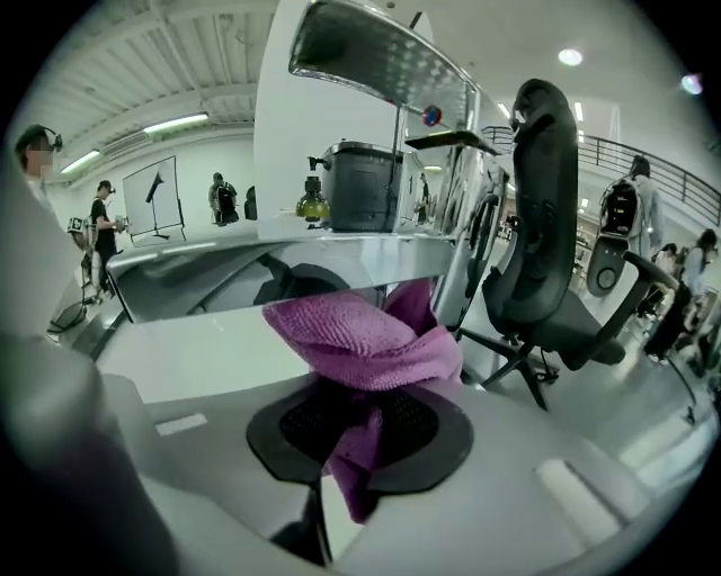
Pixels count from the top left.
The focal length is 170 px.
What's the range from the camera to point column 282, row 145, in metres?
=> The depth is 0.658 metres.
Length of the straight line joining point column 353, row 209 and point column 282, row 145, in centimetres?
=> Straight line: 55.7 centimetres.
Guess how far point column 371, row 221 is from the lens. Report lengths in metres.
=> Estimated at 1.122 metres.
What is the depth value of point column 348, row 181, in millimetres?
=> 977 millimetres.
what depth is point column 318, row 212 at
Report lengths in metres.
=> That's 0.255 metres.
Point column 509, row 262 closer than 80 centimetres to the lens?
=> Yes
